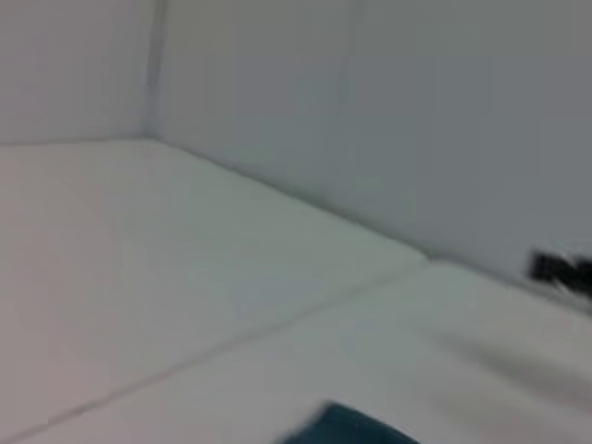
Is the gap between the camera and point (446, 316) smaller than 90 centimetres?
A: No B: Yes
B

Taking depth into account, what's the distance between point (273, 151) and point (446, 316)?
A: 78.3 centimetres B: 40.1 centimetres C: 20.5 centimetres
B

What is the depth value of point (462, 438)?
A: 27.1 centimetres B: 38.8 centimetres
B

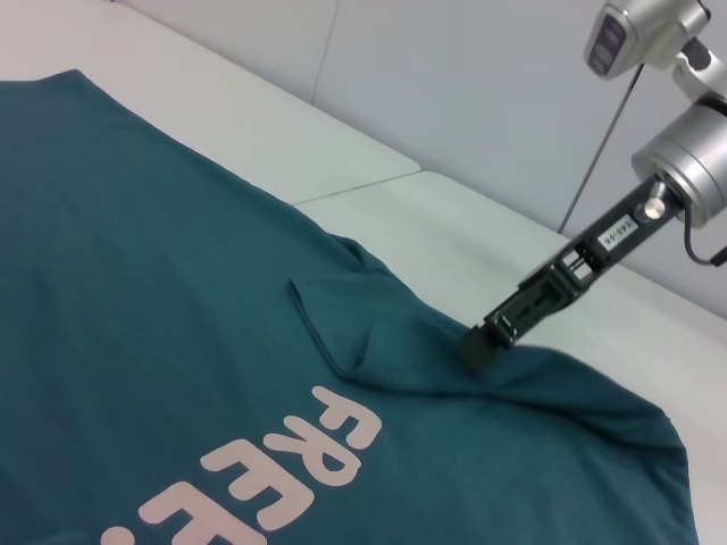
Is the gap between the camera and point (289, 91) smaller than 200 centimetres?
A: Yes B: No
A

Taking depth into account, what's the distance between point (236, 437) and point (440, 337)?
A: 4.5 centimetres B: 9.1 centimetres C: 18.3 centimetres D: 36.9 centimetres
C

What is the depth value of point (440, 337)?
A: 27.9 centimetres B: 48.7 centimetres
B

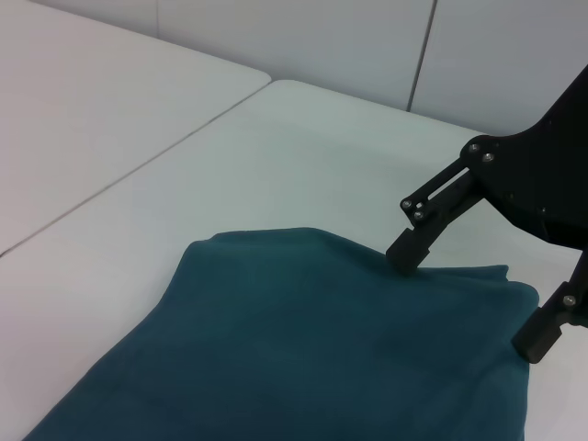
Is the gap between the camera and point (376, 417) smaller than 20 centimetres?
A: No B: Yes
A

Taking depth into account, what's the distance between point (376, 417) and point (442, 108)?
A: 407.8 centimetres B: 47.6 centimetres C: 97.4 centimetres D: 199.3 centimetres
B

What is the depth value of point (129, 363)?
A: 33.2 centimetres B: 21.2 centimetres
A

